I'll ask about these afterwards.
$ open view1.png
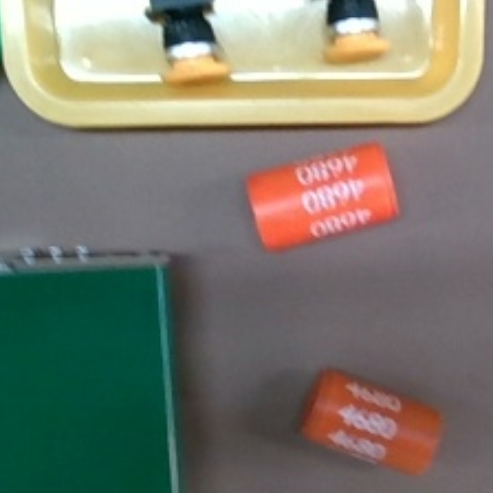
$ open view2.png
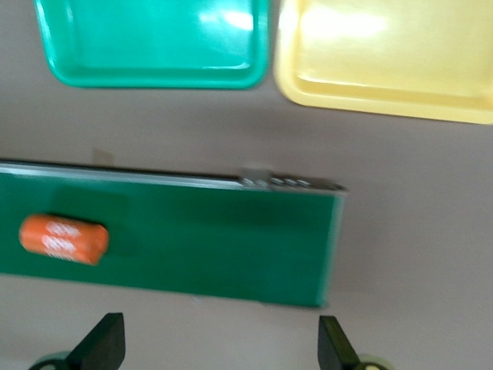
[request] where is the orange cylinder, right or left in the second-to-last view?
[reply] Right.
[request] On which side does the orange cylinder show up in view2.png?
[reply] Left.
